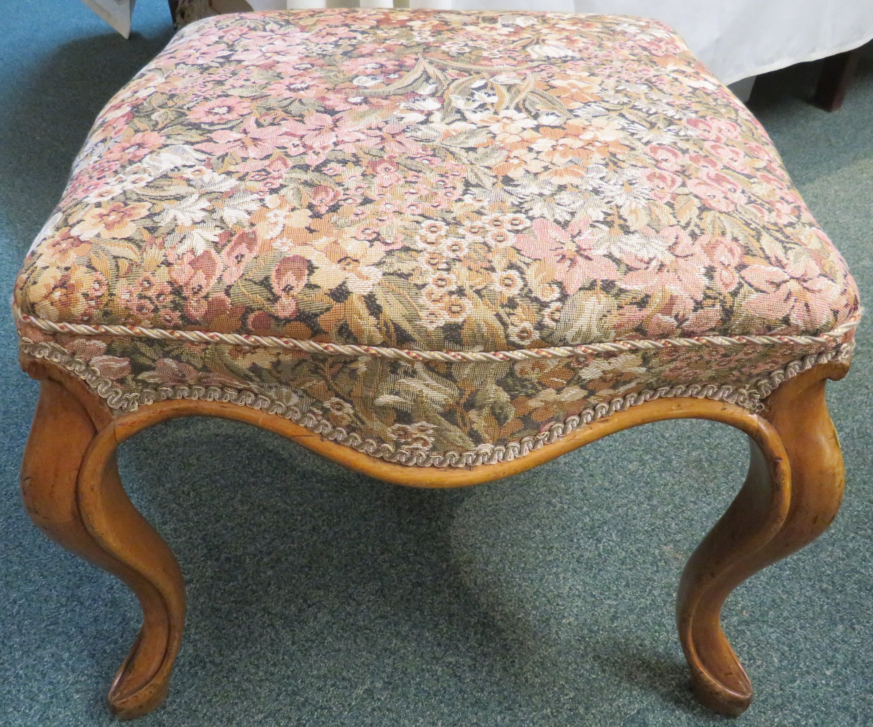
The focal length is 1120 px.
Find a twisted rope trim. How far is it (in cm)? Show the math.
Pixel: (446, 355)
Edges: (18, 318), (849, 330)
Size in the image = sqrt((849 - 18)**2 + (330 - 318)**2) = 831 px
True size ~ 47.7 cm
Distance from the camera = focal length * true size / size in the image = 1120 * 47.7 / 831 = 64.3 cm
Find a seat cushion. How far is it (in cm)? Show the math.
Pixel: (430, 229)
Edges: (45, 229), (834, 247)
Size in the image = sqrt((834 - 45)**2 + (247 - 229)**2) = 789 px
True size ~ 47.5 cm
Distance from the camera = focal length * true size / size in the image = 1120 * 47.5 / 789 = 67.4 cm
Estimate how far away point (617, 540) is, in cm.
96.1
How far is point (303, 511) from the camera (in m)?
0.983
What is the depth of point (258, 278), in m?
0.639
